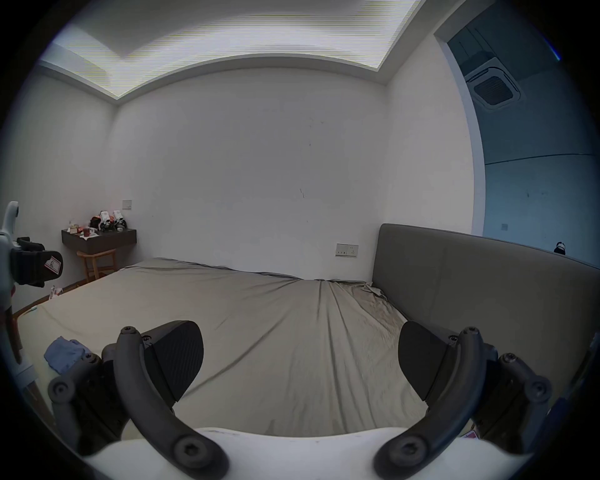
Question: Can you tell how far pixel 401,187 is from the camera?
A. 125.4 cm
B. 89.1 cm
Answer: A

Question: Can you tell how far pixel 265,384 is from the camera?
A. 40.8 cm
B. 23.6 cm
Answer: A

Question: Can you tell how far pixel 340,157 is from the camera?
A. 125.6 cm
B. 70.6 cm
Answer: A

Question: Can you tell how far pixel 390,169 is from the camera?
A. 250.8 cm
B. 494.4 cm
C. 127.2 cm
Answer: C

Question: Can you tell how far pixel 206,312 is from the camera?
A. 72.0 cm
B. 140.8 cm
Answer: A

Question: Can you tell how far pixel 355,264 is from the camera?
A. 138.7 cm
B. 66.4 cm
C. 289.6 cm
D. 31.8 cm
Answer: A

